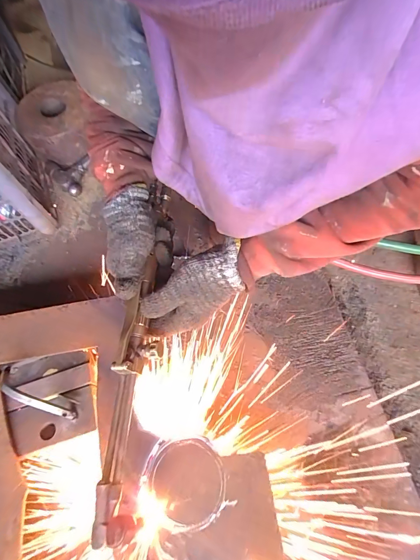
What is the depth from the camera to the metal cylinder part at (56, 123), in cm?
68.0
